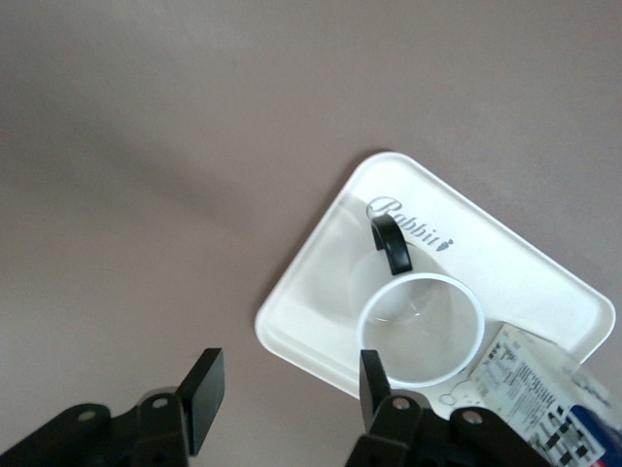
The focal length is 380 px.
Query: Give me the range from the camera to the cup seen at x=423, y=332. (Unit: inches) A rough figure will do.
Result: 13 in
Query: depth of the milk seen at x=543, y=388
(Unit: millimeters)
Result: 299 mm
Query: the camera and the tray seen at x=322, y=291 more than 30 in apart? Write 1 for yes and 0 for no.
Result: 0
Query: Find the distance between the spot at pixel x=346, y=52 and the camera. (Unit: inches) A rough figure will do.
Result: 12 in
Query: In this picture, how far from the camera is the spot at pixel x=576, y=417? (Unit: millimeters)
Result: 264 mm
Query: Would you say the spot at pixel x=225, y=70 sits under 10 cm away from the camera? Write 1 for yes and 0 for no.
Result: 0
